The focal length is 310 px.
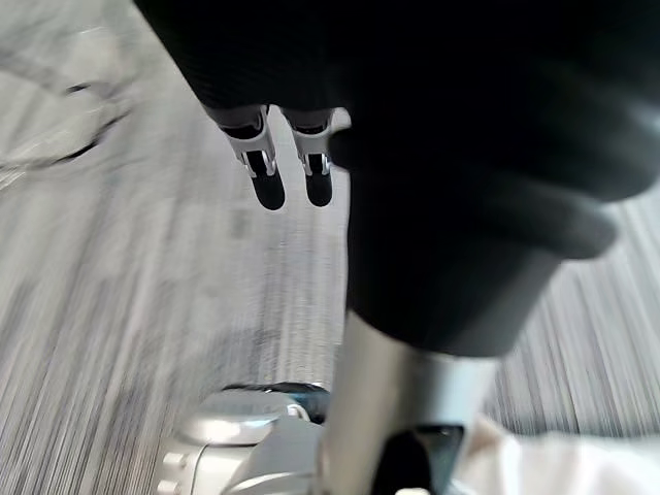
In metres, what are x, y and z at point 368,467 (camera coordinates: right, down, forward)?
(0.008, 0.058, 0.085)

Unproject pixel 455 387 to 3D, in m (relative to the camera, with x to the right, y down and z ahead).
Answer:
(0.027, 0.031, 0.074)

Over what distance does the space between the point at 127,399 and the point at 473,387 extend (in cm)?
56.8

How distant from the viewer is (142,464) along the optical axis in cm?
44.1

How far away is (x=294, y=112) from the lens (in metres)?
0.122

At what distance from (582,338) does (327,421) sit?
2.381 ft

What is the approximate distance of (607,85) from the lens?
0.052m

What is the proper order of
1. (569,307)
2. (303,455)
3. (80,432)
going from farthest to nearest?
(569,307) > (80,432) > (303,455)

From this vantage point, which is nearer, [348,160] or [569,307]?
[348,160]

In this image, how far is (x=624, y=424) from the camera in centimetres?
55.1

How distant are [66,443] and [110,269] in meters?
0.268

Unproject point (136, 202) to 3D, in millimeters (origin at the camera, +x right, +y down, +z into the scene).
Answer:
(-395, -106, 611)

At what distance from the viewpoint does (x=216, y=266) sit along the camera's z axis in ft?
1.922

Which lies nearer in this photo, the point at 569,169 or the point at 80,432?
the point at 569,169

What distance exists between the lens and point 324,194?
191 millimetres

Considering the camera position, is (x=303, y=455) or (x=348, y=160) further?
(x=303, y=455)

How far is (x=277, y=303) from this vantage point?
1.881ft

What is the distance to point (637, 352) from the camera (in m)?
0.626

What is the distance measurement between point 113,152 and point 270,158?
68.3 cm

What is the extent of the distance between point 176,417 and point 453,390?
52.8 cm

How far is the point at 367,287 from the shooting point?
0.076 metres

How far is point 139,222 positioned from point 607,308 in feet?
3.167

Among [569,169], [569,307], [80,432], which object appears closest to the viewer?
[569,169]
